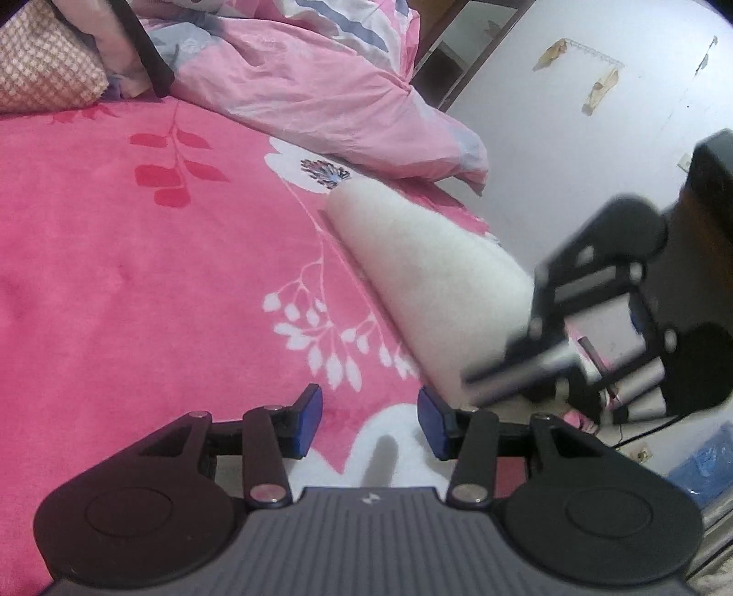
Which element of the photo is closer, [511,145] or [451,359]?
[451,359]

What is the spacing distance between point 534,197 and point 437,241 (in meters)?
1.61

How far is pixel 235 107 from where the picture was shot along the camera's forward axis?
43.1 centimetres

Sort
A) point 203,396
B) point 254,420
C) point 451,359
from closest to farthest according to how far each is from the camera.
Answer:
point 254,420, point 203,396, point 451,359

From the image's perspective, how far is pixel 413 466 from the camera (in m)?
0.17

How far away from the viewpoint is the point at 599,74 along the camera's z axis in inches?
46.89

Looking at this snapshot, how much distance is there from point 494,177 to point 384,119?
54.07 inches

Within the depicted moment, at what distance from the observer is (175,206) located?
0.721 ft

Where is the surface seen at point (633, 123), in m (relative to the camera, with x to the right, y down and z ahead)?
(1.321, -0.947, 1.109)

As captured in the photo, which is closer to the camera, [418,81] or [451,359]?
[451,359]

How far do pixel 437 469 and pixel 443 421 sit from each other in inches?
3.45

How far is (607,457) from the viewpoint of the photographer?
2.37 inches

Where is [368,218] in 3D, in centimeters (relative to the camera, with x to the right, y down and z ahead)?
(0.0, -8.5, 30.1)

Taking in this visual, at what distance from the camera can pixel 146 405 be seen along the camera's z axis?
0.11 m

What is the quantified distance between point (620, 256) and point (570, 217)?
1.57m

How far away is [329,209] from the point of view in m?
0.35

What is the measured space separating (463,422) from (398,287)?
167 millimetres

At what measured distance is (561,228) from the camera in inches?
56.58

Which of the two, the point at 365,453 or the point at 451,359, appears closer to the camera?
the point at 365,453

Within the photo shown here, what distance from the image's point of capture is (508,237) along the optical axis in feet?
5.44

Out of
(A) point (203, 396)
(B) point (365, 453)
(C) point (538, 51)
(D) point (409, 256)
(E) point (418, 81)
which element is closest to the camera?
(A) point (203, 396)

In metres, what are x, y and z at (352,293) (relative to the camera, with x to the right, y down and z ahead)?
(-0.013, -0.015, 0.268)

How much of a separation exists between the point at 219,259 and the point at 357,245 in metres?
0.14
